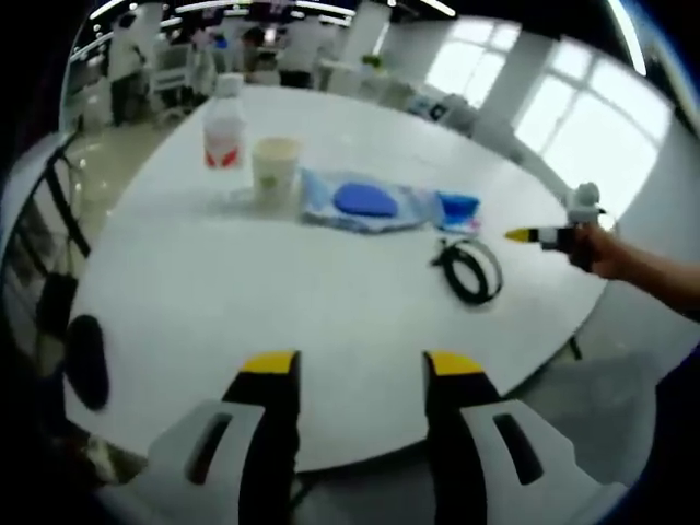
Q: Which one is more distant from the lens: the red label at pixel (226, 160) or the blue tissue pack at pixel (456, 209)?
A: the blue tissue pack
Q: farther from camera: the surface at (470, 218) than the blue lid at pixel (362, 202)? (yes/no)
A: yes
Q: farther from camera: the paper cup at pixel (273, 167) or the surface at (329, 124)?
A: the surface at (329, 124)
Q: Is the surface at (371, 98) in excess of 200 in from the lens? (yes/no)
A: no
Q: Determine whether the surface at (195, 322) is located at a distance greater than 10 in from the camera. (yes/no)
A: no
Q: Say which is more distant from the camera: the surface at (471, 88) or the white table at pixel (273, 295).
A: the surface at (471, 88)
